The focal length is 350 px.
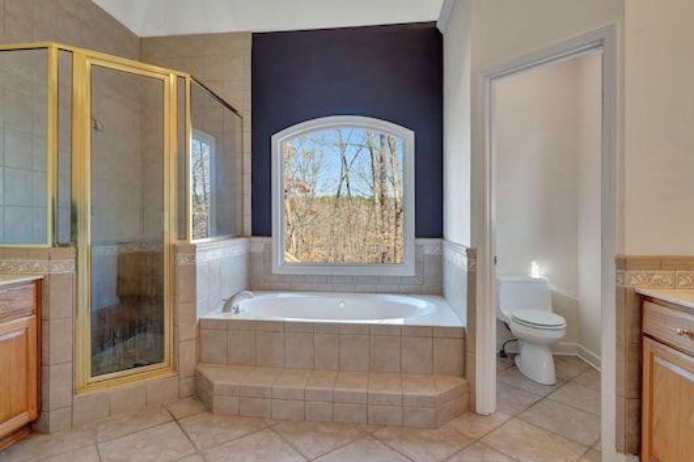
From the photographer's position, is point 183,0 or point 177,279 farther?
point 183,0

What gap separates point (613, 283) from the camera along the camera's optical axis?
1.64m

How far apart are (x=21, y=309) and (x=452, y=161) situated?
2.81 meters

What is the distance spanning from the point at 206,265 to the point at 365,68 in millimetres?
2155

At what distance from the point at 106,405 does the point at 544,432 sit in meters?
2.47

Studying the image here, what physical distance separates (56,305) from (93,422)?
70 centimetres

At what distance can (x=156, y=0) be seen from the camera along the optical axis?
271 cm

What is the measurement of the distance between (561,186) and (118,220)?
136 inches

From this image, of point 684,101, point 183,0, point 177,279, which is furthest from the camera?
point 183,0

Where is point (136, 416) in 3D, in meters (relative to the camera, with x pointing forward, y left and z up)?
(2.03, 1.24, -1.09)

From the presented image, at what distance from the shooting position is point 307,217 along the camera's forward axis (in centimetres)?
323

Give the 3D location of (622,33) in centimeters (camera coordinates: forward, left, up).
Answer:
(159, -121, 87)

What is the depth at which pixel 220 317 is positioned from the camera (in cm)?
237

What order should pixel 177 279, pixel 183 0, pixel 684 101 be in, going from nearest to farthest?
pixel 684 101 < pixel 177 279 < pixel 183 0

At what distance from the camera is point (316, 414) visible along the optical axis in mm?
2022

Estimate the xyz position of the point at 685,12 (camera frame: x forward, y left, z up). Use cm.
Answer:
(158, -146, 95)

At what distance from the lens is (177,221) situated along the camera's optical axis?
91.1 inches

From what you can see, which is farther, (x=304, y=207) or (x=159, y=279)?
(x=304, y=207)

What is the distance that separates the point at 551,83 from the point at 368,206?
1887 millimetres

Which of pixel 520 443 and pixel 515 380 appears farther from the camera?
pixel 515 380

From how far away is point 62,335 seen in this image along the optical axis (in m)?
1.87

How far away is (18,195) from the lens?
1949 mm

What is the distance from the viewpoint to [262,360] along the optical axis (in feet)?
7.55
